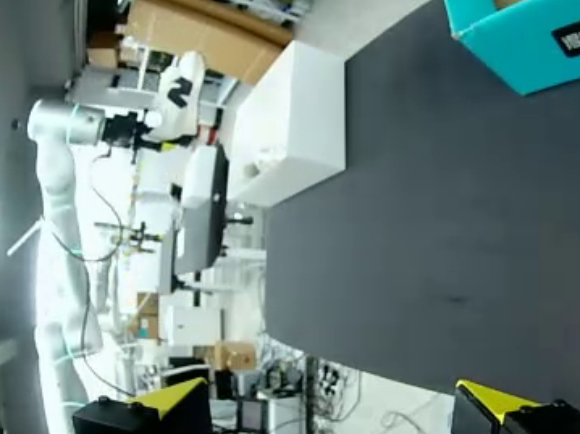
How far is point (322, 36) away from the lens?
9.044ft

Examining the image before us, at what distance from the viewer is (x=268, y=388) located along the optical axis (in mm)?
2258

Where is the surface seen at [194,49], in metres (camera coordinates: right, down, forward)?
(-1.101, -1.899, 3.422)

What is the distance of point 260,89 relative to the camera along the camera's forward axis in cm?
91.6

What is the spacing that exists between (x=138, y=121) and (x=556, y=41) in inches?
32.17

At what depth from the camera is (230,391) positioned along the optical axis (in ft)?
7.701

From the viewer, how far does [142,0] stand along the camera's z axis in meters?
2.644

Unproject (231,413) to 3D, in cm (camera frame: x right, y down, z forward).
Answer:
(-42.1, 127.5, 197.1)

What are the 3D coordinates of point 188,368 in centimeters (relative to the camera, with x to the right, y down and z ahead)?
(-141.4, 196.1, 411.2)

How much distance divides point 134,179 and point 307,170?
3.587m

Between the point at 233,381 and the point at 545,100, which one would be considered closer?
the point at 545,100

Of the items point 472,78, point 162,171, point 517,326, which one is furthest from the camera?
point 162,171

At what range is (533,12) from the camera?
8.75 inches

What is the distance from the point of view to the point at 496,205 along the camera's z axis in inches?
15.37

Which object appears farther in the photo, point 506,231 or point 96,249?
point 96,249

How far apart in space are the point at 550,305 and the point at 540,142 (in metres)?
0.204

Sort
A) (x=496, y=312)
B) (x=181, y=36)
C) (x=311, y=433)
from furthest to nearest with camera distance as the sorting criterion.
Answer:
(x=181, y=36) > (x=311, y=433) > (x=496, y=312)

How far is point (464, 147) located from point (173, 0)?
3487mm

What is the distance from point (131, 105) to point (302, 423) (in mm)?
4963

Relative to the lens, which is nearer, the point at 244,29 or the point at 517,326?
the point at 517,326

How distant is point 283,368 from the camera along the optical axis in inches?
85.89

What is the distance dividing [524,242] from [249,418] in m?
2.041

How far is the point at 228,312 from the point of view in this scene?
3.837 m
